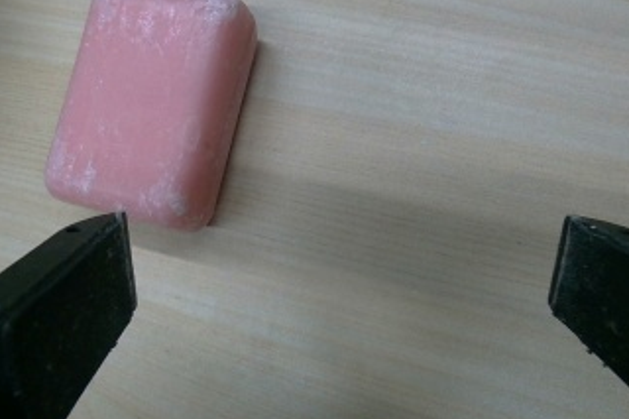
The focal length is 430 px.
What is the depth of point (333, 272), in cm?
14.2
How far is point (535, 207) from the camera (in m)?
0.132
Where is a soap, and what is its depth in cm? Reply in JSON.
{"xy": [152, 101], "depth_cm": 13.1}
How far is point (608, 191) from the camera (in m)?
0.129
